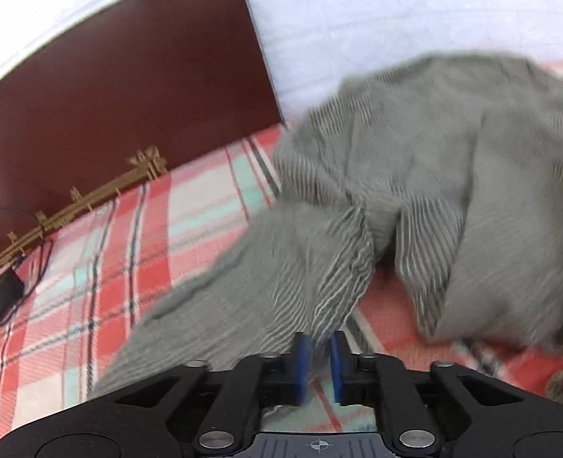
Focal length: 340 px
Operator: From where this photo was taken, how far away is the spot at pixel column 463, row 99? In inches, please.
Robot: ~13.8 in
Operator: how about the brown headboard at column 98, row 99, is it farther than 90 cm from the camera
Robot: No
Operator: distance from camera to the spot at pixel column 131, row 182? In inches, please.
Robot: ~17.3 in
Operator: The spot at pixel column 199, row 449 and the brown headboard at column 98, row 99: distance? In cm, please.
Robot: ~43.2 cm
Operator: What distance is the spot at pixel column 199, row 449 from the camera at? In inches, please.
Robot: ~2.2 in
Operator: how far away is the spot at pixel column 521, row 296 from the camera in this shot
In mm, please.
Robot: ~148 mm
